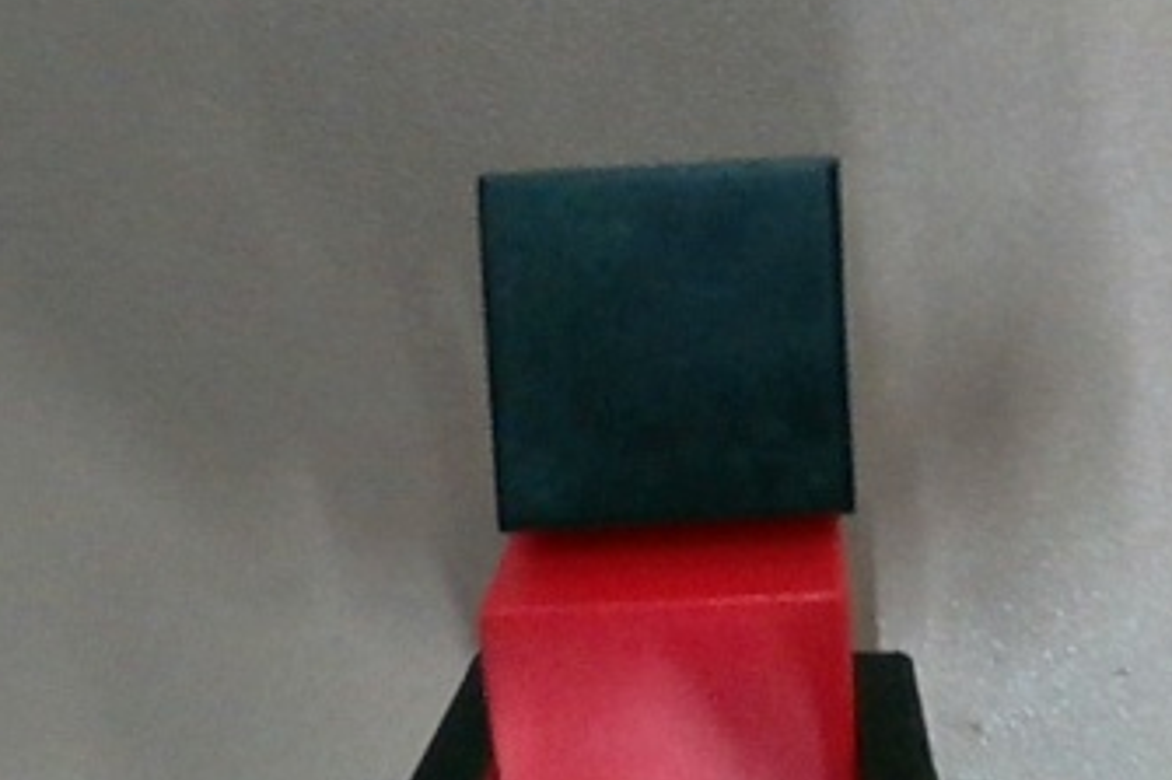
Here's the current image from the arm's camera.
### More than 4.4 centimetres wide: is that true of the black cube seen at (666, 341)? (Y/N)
N.

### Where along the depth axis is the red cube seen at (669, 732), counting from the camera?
Close to 12.3 centimetres.

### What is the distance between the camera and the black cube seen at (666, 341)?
Estimated at 12.5 centimetres.

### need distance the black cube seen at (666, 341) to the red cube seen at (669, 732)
Best guess: 3.6 centimetres.

